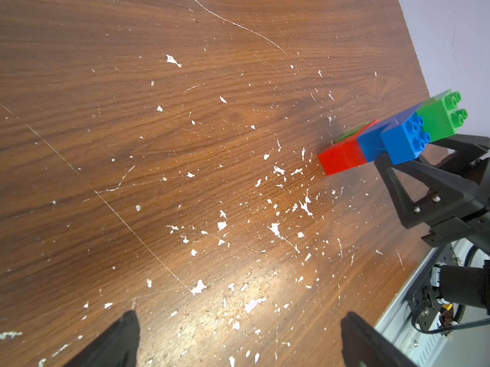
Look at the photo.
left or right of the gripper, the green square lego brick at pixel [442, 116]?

right

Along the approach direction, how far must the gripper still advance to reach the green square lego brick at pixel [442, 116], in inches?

5in

